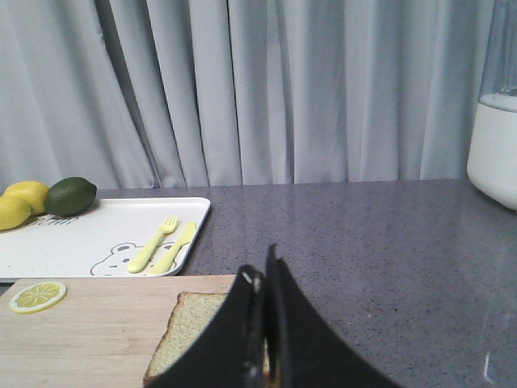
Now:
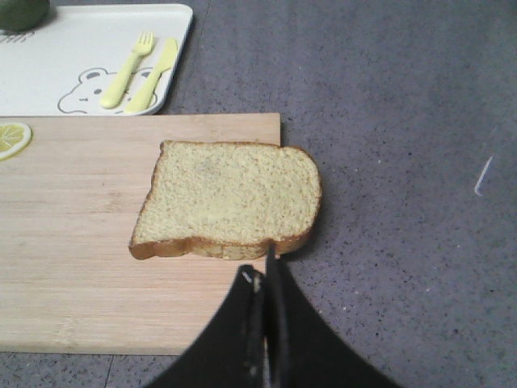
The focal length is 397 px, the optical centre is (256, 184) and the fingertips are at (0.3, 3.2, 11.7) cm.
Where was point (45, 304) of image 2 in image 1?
out of view
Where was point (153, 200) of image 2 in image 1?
[168, 339]
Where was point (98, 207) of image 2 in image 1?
[117, 350]
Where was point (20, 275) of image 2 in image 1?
out of view
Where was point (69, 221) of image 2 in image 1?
[90, 361]
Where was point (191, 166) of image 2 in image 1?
[203, 312]
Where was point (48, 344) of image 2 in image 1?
out of view
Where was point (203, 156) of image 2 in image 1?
[214, 304]
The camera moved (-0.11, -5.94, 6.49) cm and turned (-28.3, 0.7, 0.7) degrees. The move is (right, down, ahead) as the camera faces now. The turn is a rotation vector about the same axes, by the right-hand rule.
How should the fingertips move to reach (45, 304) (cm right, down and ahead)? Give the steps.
Same point in image 1: out of view, so can't triangulate
Depth by eye ≈ 28.4 cm
Right of the camera ≈ -14.9 cm
Down from the camera ≈ 8.5 cm
From the fingertips = (right, down, depth) - fingertips = (-14.9, 8.5, 28.4) - (0.3, 3.2, 11.7) = (-15.2, 5.3, 16.7) cm
Would the fingertips close on that exact spot? no
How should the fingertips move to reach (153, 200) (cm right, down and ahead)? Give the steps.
Same point in image 1: (168, 339)
Lens distortion: small
With the camera's turn undone = (168, 339) rotated by (28.3, -0.7, -0.7) degrees = (169, 137)
Disparity in y = 137 - 200 = -63 px
Pixels from centre = 137 - 184 = -47 px
Depth = (focal length · move down - pixels from centre · move ahead) / disparity = (397 · (-5.94) - (-47) · 6.49) / (-63) = (-2358.18 - (-305.03)) / (-63) = -2053.15 / (-63) = 32.6 cm
Right of the camera = (x - centre x) · depth / focal length = (153 - 256) · 32.6 / 397 = -8.5 cm
Down from the camera = (y - centre y) · depth / focal length = (200 - 184) · 32.6 / 397 = 1.3 cm
From the fingertips = (right, down, depth) - fingertips = (-8.5, 1.3, 32.6) - (0.3, 3.2, 11.7) = (-8.8, -1.9, 20.9) cm
Would the fingertips close on that exact spot? no
